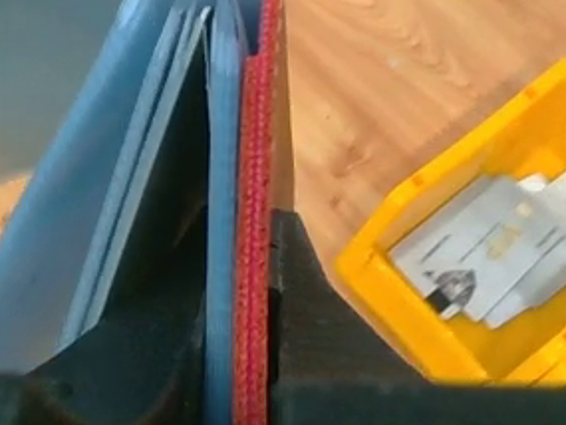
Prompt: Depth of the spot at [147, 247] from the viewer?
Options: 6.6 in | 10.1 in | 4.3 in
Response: 4.3 in

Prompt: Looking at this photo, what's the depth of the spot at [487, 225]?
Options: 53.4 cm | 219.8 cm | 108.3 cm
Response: 53.4 cm

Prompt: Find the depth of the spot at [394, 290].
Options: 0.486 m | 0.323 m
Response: 0.486 m

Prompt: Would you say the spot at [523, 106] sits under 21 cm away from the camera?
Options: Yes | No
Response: No

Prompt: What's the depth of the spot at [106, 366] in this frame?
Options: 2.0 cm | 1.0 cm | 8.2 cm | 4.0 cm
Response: 8.2 cm

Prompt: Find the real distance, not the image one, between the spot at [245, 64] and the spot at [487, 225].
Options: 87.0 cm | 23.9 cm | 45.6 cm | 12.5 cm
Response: 45.6 cm

